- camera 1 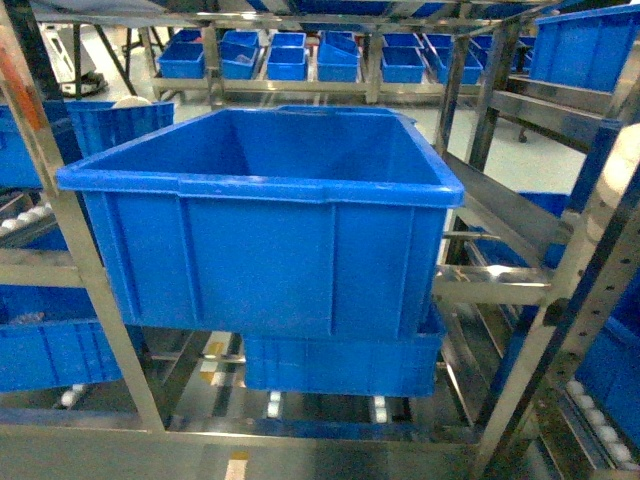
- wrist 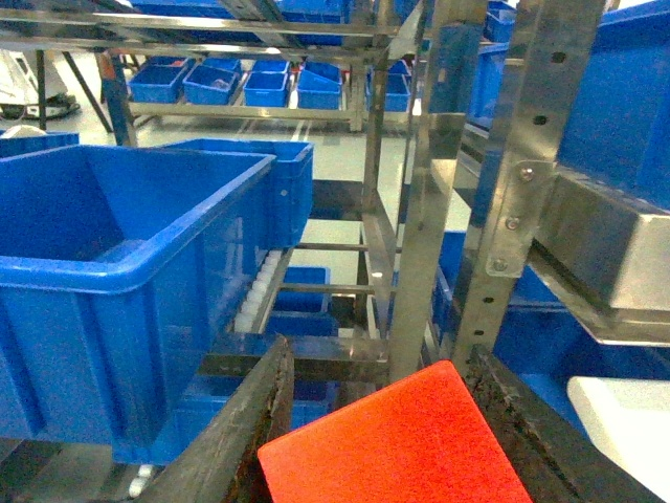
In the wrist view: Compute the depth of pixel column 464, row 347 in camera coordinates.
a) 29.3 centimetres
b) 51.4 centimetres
b
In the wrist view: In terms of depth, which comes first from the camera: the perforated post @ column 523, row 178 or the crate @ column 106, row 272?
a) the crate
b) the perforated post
a
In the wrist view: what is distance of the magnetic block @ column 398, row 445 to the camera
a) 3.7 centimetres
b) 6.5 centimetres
b
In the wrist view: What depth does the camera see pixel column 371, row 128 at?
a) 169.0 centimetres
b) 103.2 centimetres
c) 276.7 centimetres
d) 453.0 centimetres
b
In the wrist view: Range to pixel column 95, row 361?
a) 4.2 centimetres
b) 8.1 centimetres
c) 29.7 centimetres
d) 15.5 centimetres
c
